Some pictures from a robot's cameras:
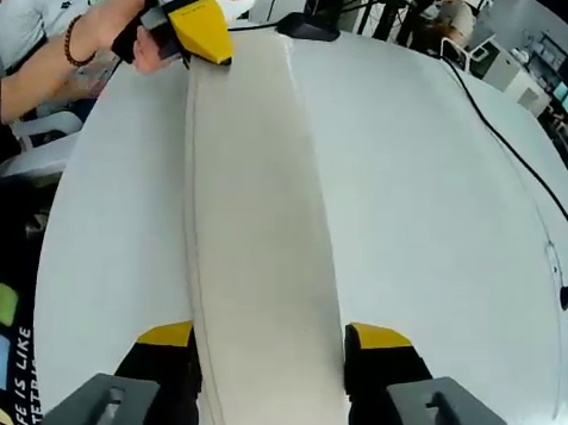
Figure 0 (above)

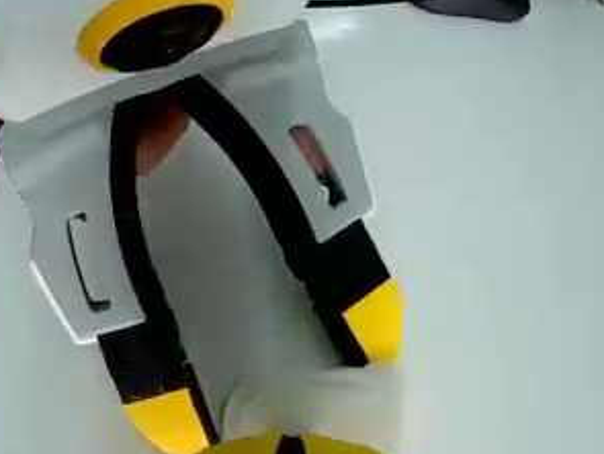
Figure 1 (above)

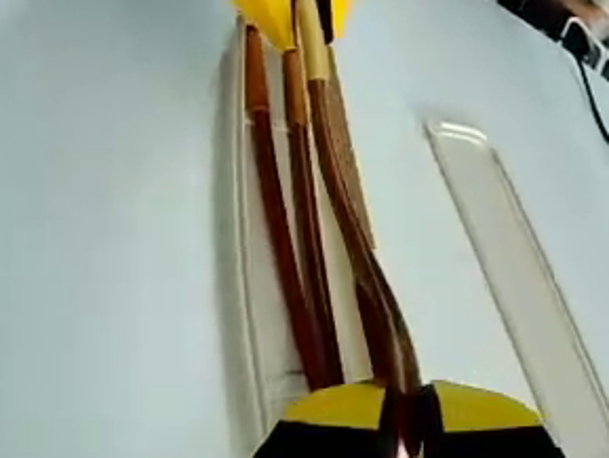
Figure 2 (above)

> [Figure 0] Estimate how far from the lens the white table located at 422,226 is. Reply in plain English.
The depth is 184 millimeters.
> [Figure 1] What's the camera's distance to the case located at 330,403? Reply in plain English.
Roughly 126 millimeters.
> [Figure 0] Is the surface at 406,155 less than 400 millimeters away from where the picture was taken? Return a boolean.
True
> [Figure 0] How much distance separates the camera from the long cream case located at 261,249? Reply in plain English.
About 91 millimeters.
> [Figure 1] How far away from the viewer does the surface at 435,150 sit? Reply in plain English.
Estimated at 201 millimeters.
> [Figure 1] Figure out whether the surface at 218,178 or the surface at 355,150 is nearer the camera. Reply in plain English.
It's the surface at 355,150.
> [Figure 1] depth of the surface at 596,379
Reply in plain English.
157 millimeters.
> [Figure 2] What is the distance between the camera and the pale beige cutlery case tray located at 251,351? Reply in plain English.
Maybe 148 millimeters.
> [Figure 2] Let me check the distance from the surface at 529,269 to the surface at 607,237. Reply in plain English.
About 136 millimeters apart.
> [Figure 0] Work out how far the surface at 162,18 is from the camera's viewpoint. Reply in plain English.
About 110 millimeters from the camera.
